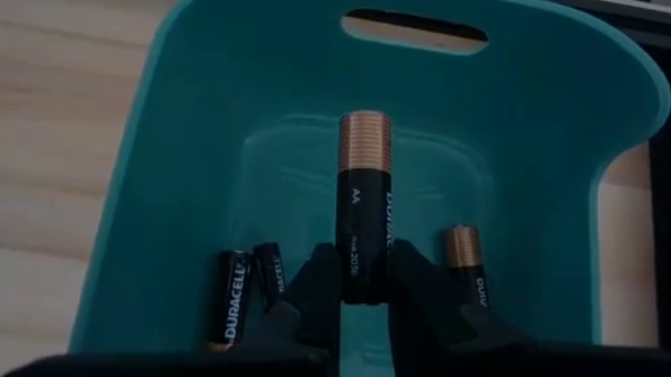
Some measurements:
Pixel (527, 8) is how far from the teal bin at (561, 183)?
[A] 41 mm
[B] 65 mm
B
Estimate how far from the lens the teal bin at (561, 183) is.
[A] 157 mm
[B] 328 mm
A
Check whether pixel (155, 108) lies at a greater depth than pixel (629, 208).
[A] Yes
[B] No
B
Distance from pixel (155, 108) to pixel (288, 330)?
[A] 124 mm
[B] 25 mm
[C] 43 mm
[D] 73 mm
D
Tell me whether pixel (166, 264) is closer to the camera than pixel (554, 134).
[A] Yes
[B] No
A
